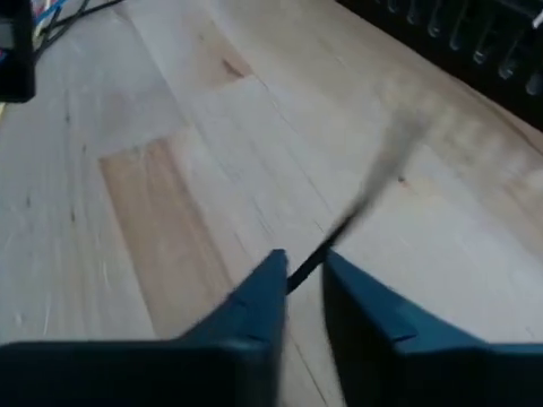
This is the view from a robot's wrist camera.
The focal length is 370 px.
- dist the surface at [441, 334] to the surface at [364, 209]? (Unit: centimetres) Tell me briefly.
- Roughly 9.0cm in a straight line.
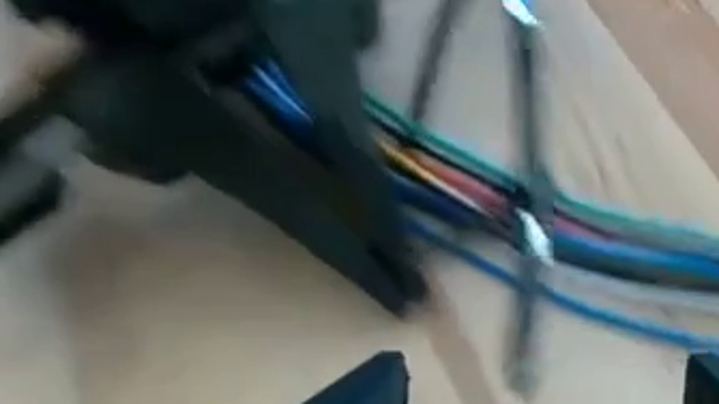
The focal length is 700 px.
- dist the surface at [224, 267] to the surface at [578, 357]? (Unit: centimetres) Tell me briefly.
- Roughly 10.4cm in a straight line.
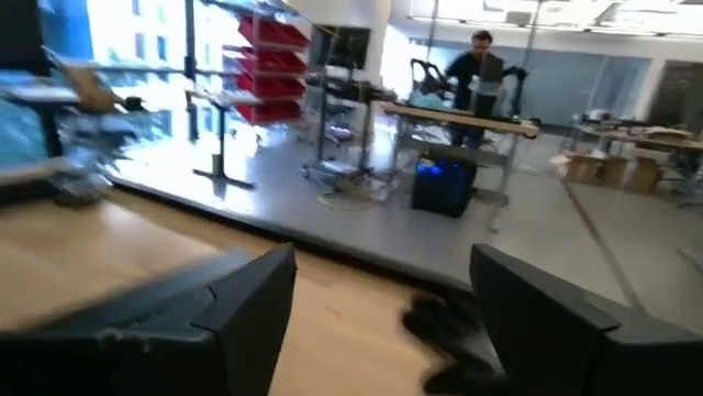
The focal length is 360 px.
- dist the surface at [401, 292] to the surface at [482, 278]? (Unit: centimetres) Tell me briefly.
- Roughly 34.8cm in a straight line.
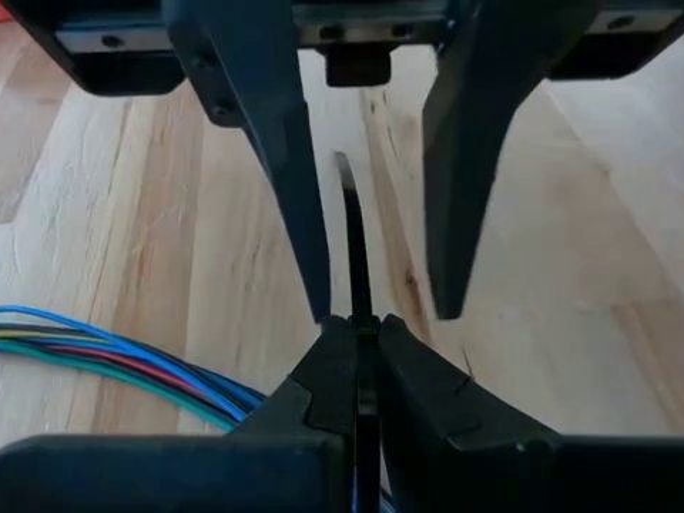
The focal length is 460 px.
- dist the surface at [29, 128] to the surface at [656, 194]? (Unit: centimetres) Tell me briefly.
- Roughly 31.2cm in a straight line.
